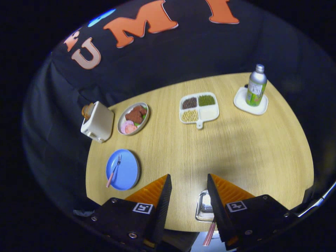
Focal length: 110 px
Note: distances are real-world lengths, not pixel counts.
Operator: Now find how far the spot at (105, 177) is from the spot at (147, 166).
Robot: Straight line: 29.1 centimetres.
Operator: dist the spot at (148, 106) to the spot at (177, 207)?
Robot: I'd say 53.4 centimetres.
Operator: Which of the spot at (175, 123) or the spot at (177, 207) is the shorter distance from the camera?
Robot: The spot at (177, 207), it seems.
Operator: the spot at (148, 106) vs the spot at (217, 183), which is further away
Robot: Probably the spot at (148, 106).
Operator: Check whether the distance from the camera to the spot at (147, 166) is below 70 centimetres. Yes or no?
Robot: Yes.
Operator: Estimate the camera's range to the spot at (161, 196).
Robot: 9.1 centimetres.
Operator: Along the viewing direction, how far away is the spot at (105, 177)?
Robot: About 46.9 centimetres from the camera.
